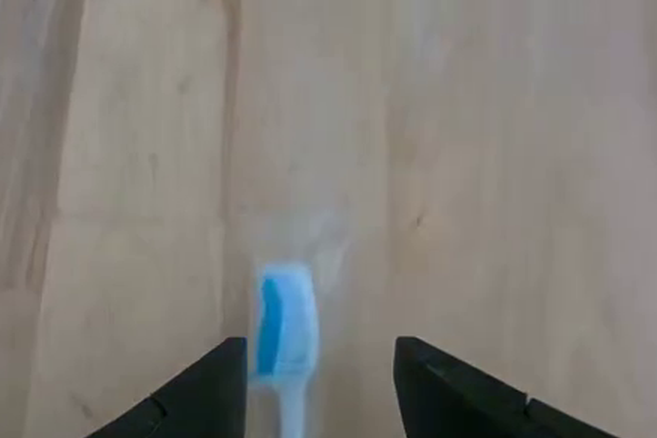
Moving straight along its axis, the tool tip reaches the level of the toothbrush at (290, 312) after 0.019 metres.
